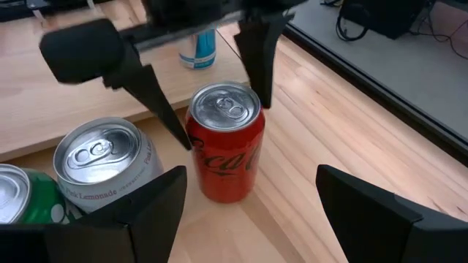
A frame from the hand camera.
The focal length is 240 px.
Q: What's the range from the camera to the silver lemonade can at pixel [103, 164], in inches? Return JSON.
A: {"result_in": 5.8}
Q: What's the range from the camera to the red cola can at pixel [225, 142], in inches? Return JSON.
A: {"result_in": 6.6}
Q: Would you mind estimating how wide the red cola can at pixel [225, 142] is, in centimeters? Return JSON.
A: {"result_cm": 5.6}
